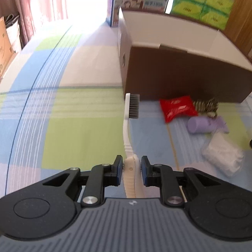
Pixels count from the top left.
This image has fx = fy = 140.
Q1. Along the viewing direction, how far away is the brown box located at (x=184, y=77)? Measure in inches. Just the number.
A1. 8.8

Q2. Depth reading at pixel (x=96, y=128)? Measure in inches. Just the number.
A2. 9.4

Q3. i need the depth for pixel (x=139, y=122)
Measure in inches. Just the number.
A3. 9.9

Q4. How far off is pixel (x=176, y=188) from whoever took this picture? Measure in inches. Just the number.
A4. 2.7

Q5. Any idea how far pixel (x=139, y=122) is from the brown box located at (x=184, y=77)? Measure in inches. Just the number.
A5. 4.4

Q6. Is it the case that pixel (x=49, y=98) is closer to the camera than pixel (x=144, y=77)?
A6. no

Q7. How far is pixel (x=180, y=58) from me, looking through this camera? Measure in inches. Just the number.
A7. 7.4

Q8. Give the depth of pixel (x=135, y=34) relative to the camera. Measure in inches. Just the number.
A8. 14.2

